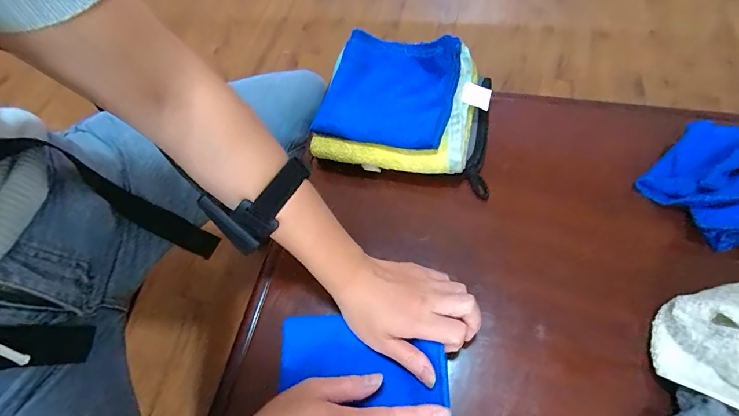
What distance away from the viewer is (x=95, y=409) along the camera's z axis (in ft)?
1.212

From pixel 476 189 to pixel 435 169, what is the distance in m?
0.058

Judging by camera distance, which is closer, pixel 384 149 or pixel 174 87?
pixel 174 87

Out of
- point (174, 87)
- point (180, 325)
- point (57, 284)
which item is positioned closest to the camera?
point (174, 87)

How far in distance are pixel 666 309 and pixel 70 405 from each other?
549 mm

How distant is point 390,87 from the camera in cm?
45.6

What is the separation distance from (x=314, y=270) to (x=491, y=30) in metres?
1.164

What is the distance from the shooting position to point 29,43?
0.715 feet

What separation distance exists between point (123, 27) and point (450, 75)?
1.055ft

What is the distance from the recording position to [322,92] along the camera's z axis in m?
0.564

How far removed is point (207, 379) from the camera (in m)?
0.810

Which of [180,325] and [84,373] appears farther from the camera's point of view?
[180,325]

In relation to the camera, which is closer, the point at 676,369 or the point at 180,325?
the point at 676,369

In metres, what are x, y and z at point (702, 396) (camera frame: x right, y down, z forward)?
(0.256, 0.145, 0.302)

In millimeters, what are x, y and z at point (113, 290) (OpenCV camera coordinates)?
(-270, 87, 413)

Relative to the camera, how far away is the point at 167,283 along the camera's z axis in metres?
0.901

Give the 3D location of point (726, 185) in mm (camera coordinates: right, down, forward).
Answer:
(346, -22, 380)

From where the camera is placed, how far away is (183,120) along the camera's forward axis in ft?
0.908

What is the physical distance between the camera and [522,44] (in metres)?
1.192

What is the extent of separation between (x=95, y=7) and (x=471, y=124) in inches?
14.10

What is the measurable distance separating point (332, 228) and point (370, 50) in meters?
0.253

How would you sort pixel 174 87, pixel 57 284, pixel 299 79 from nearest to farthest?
1. pixel 174 87
2. pixel 57 284
3. pixel 299 79

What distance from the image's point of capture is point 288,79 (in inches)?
22.34
